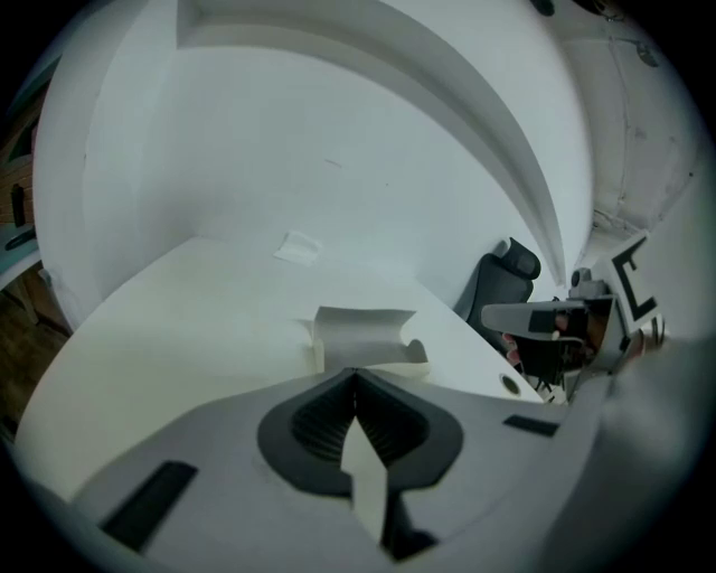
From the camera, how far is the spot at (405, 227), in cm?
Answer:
Roughly 55.7 centimetres
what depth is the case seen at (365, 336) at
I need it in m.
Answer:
Roughly 0.254 metres
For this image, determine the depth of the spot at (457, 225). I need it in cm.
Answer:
Roughly 61.7 centimetres
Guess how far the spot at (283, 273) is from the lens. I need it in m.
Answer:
Roughly 0.364 metres
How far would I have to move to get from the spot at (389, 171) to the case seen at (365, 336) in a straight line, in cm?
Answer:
Roughly 47.3 centimetres
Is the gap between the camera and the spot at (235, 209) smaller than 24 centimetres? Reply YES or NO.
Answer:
NO
